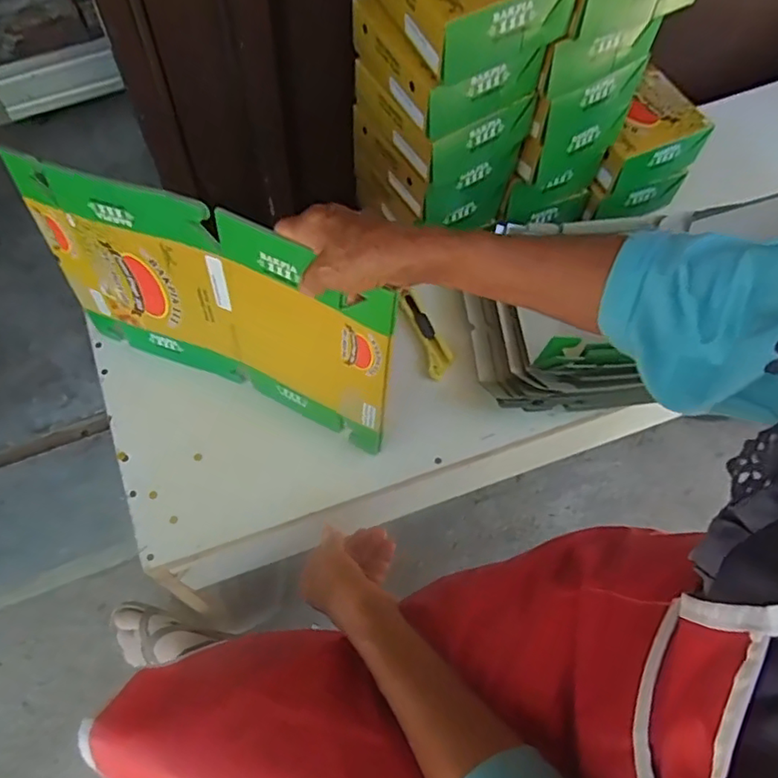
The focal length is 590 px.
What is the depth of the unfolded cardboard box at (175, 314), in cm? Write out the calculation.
Opposite edges: (0, 154), (394, 331)
True span ~ 44.7 cm
Span in pixels = sqrt((394 - 0)**2 + (331 - 154)**2) = 432 px
Depth = focal length * true span / span in pixels = 590 * 44.7 / 432 = 61.0 cm
